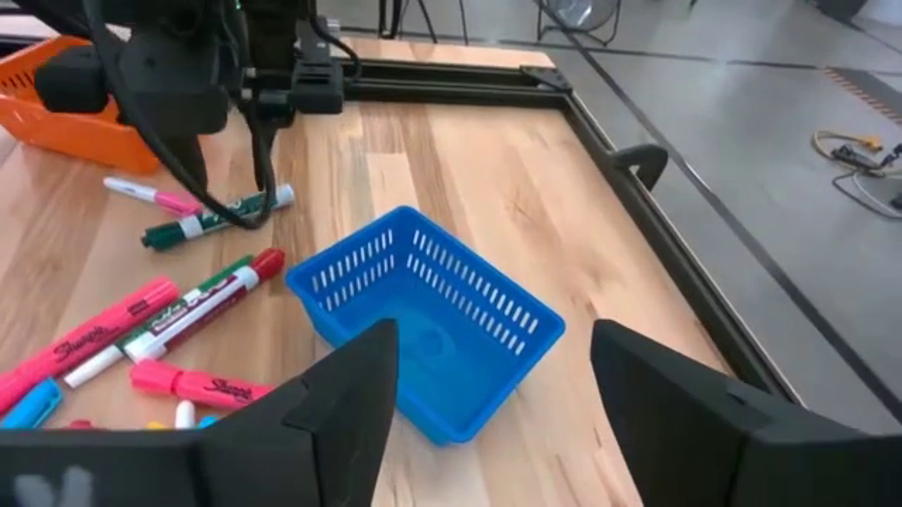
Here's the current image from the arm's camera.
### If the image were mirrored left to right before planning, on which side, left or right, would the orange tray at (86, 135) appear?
Right

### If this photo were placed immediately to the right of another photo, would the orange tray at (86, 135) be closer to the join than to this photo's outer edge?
Yes

